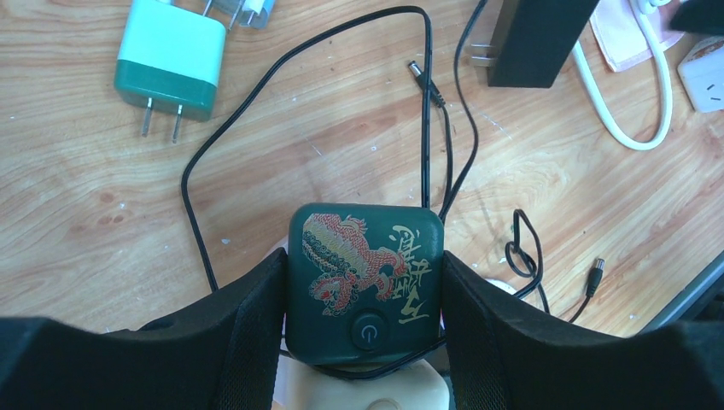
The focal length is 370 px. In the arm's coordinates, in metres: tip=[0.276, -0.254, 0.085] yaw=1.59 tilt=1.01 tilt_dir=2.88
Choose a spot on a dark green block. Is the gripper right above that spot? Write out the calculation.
Dark green block: at (365, 272)
Where the gripper would land: (366, 254)
Gap right in the image: about -0.009 m
Gap up in the image: about -0.005 m
Image right, in the arm's axes = (cos(yaw), sin(yaw)) = (cos(1.59), sin(1.59)) = (-0.019, 1.000)
Image up, in the arm's axes = (-sin(yaw), cos(yaw)) = (-1.000, -0.019)
Move = gap right * image right + gap up * image up = -0.009 * (-0.019, 1.000) + (-0.005) * (-1.000, -0.019) = (0.005, -0.009) m
Target = tip + move = (0.276, -0.254) + (0.005, -0.009) = (0.281, -0.263) m
Distance to move = sqrt(0.005^2 + (-0.009)^2) = 0.010 m
Lined up (within 0.02 m)? 0.010 < 0.02, so yes
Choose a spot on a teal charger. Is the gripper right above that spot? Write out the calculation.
Teal charger: at (171, 55)
Where the gripper would land: (366, 254)
Gap right in the image: about -0.079 m
Gap up in the image: about 0.088 m
Image right, in the arm's axes = (cos(yaw), sin(yaw)) = (cos(1.59), sin(1.59)) = (-0.019, 1.000)
Image up, in the arm's axes = (-sin(yaw), cos(yaw)) = (-1.000, -0.019)
Move = gap right * image right + gap up * image up = -0.079 * (-0.019, 1.000) + 0.088 * (-1.000, -0.019) = (-0.086, -0.081) m
Target = tip + move = (0.276, -0.254) + (-0.086, -0.081) = (0.190, -0.335) m
Distance to move = sqrt((-0.086)^2 + (-0.081)^2) = 0.118 m
Lined up (within 0.02 m)? 0.118 >= 0.02, so no
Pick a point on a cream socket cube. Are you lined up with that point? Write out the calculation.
Cream socket cube: at (367, 392)
Where the gripper would land: (366, 254)
Gap right in the image: about -0.005 m
Gap up in the image: about -0.048 m
Image right, in the arm's axes = (cos(yaw), sin(yaw)) = (cos(1.59), sin(1.59)) = (-0.019, 1.000)
Image up, in the arm's axes = (-sin(yaw), cos(yaw)) = (-1.000, -0.019)
Move = gap right * image right + gap up * image up = -0.005 * (-0.019, 1.000) + (-0.048) * (-1.000, -0.019) = (0.048, -0.004) m
Target = tip + move = (0.276, -0.254) + (0.048, -0.004) = (0.324, -0.258) m
Distance to move = sqrt(0.048^2 + (-0.004)^2) = 0.048 m
Lined up (within 0.02 m)? 0.048 >= 0.02, so no
